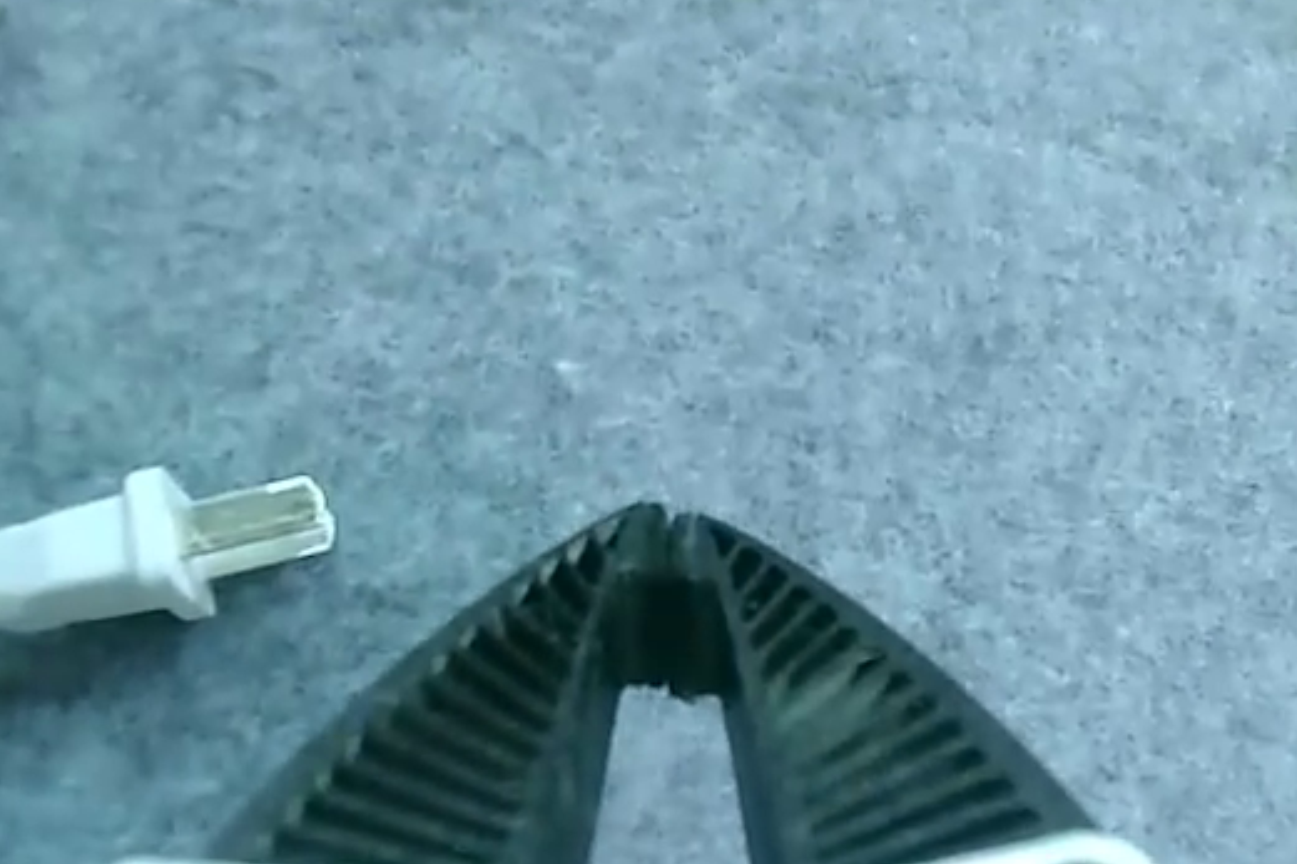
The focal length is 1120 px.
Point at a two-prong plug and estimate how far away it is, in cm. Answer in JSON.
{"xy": [143, 554], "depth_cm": 12.1}
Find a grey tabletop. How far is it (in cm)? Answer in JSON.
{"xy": [1051, 98], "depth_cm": 19.0}
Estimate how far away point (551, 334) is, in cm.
15.8
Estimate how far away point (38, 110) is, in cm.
15.2
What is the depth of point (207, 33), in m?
0.161
